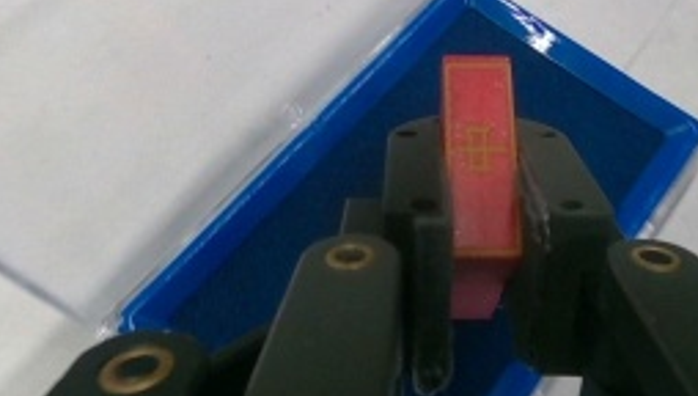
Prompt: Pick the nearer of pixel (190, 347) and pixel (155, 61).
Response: Pixel (190, 347).

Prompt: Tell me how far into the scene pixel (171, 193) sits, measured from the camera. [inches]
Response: About 6.5 inches.

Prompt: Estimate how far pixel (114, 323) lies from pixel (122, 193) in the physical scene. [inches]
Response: About 1.7 inches.

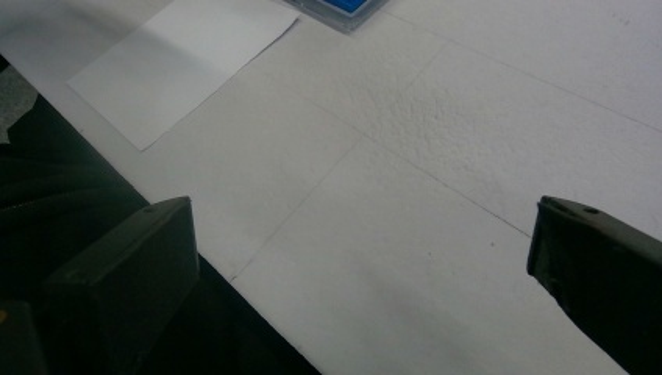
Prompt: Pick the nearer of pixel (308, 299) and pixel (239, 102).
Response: Pixel (308, 299).

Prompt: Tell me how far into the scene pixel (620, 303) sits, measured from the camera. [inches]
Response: About 2.6 inches.

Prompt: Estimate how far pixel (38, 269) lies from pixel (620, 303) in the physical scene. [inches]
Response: About 9.2 inches.

